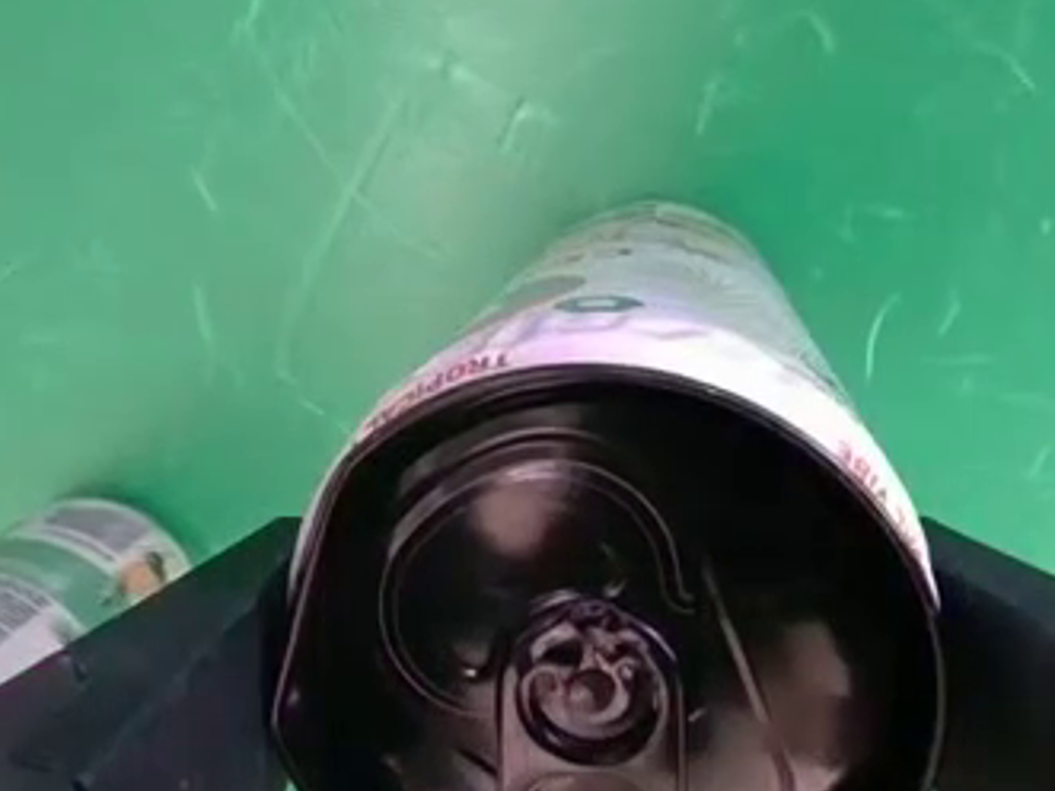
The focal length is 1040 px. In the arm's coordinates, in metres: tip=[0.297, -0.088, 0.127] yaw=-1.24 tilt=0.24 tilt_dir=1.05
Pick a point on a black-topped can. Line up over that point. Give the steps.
Black-topped can: at (610, 684)
Where the gripper would land: (629, 580)
Error right in the picture: about 0.000 m
Error up in the picture: about -0.001 m
Picture right, in the arm's axes = (cos(yaw), sin(yaw)) = (cos(-1.24), sin(-1.24)) = (0.325, -0.946)
Picture up, in the arm's axes = (-sin(yaw), cos(yaw)) = (0.946, 0.325)
Move = error right * picture right + error up * picture up = 0.000 * (0.325, -0.946) + (-0.001) * (0.946, 0.325) = (-0.001, 0.000) m
Goal = tip + move = (0.297, -0.088) + (-0.001, 0.000) = (0.296, -0.088) m
Length of the move = sqrt((-0.001)^2 + 0.000^2) = 0.001 m
Lined up before the move (within 0.02 m)? 0.001 < 0.02, so yes
